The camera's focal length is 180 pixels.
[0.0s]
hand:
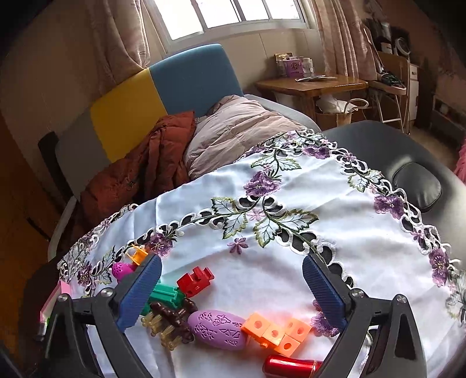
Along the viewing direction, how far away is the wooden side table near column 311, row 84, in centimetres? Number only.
65.5

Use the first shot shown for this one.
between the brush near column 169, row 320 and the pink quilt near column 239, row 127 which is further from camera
pink quilt

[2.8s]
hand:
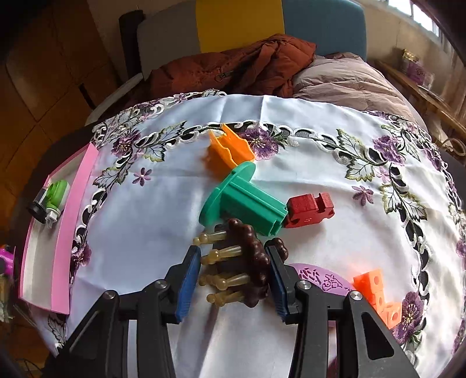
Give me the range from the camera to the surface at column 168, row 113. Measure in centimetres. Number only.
29.0

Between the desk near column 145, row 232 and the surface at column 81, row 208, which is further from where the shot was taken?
surface at column 81, row 208

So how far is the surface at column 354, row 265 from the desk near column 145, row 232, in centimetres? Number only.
20.8

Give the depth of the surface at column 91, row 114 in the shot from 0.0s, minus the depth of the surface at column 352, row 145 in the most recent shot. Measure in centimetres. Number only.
42.8

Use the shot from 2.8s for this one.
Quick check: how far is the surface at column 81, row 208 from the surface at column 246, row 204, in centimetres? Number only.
25.5

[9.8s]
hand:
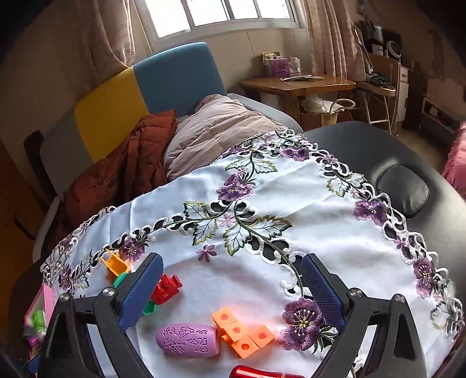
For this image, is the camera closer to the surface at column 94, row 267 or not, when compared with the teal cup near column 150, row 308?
Nope.

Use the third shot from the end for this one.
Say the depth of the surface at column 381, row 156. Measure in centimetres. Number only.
27.3

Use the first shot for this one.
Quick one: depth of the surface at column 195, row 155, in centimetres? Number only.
53.7

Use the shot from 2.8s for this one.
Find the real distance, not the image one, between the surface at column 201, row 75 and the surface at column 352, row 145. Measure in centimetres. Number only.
51.5

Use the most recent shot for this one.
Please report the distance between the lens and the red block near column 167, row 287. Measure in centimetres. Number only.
18.9

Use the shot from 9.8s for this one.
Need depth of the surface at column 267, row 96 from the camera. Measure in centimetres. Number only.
91.4

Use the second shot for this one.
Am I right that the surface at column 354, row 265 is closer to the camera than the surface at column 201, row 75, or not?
Yep.

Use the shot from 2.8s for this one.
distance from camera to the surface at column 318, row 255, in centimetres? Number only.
14.1

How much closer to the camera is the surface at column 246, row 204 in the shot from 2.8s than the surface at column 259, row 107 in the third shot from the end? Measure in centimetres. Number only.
39.3

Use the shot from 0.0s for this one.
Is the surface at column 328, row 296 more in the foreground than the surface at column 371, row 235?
Yep.

